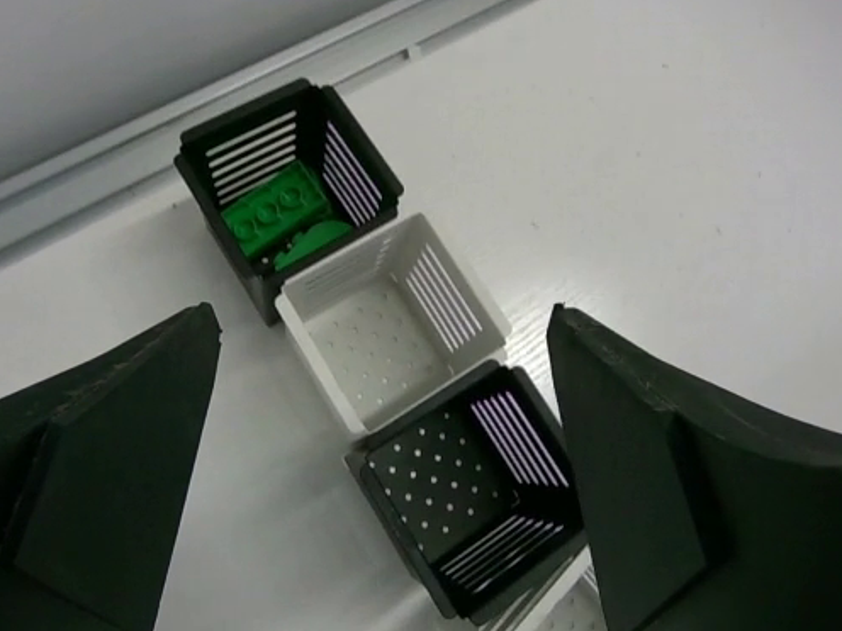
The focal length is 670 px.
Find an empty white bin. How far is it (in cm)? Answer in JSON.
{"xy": [391, 316], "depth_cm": 40.3}
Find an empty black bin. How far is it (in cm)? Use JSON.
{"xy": [459, 499], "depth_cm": 37.5}
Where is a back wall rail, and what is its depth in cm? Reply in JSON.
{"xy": [372, 36], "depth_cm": 48.7}
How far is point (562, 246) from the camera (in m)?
0.44
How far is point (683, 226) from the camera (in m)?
0.46
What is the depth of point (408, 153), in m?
0.45
